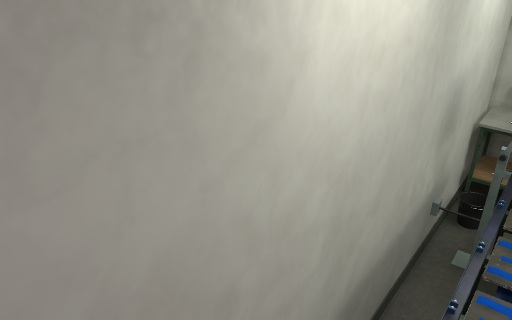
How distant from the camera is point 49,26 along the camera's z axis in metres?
0.674

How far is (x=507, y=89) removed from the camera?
174.10 inches

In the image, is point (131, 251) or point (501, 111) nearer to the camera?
point (131, 251)

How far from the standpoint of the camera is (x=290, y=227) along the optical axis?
1562mm

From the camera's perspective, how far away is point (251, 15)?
1.058 meters

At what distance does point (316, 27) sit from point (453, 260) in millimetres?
2984

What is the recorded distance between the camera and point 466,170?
15.197ft

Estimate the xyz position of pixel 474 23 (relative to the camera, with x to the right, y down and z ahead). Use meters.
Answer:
(1.458, -0.911, 3.012)

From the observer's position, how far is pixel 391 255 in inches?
115.84

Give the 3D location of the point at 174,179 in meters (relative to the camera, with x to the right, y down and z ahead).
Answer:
(-0.180, 0.043, 1.000)

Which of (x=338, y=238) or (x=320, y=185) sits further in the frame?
(x=338, y=238)

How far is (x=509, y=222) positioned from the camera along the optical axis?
265.6cm

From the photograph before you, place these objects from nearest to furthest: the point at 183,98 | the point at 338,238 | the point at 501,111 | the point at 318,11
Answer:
the point at 183,98 → the point at 318,11 → the point at 338,238 → the point at 501,111

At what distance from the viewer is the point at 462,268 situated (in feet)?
11.734

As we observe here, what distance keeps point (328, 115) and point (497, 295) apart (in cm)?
138.5

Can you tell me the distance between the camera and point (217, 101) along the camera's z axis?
3.429ft

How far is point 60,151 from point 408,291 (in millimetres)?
3125

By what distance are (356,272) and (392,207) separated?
1.547ft

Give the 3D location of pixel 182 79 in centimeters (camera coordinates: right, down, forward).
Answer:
(-15.2, -16.6, 93.2)

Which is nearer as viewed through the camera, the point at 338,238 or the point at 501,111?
the point at 338,238

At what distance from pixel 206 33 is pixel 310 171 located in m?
0.746

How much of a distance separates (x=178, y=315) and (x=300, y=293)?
76.7 centimetres

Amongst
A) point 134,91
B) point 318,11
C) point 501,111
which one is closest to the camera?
point 134,91
